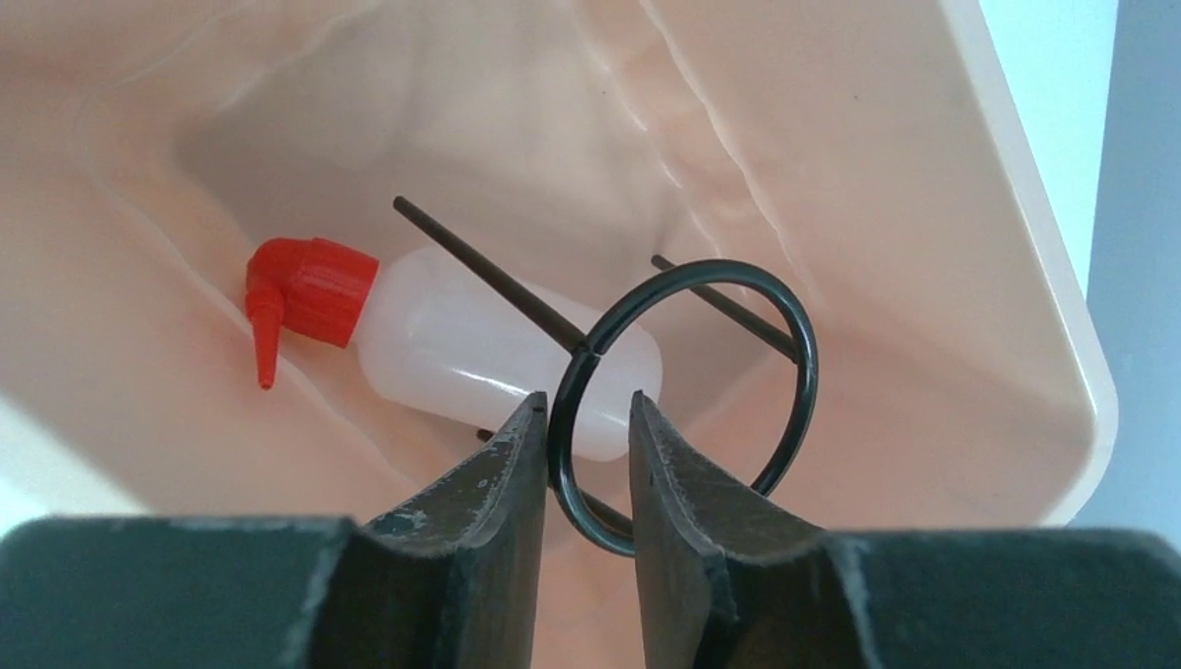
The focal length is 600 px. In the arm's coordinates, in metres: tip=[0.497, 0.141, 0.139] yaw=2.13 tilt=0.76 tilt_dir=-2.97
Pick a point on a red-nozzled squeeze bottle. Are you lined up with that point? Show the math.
Red-nozzled squeeze bottle: at (461, 342)
Going straight down, the gripper lands at: (533, 354)
Error right in the picture ≈ -0.023 m
Error up in the picture ≈ 0.005 m
Picture right, in the arm's axes = (cos(yaw), sin(yaw)) = (cos(2.13), sin(2.13)) = (-0.531, 0.848)
Picture up, in the arm's axes = (-sin(yaw), cos(yaw)) = (-0.848, -0.531)
Move = error right × picture right + error up × picture up = -0.023 × (-0.531, 0.848) + 0.005 × (-0.848, -0.531) = (0.008, -0.022) m
New position = tip + move = (0.497, 0.141) + (0.008, -0.022) = (0.505, 0.119) m
Length of the move = √(0.008² + (-0.022)²) = 0.023 m
Lined up (within 0.02 m)? 0.023 ≥ 0.02, so no
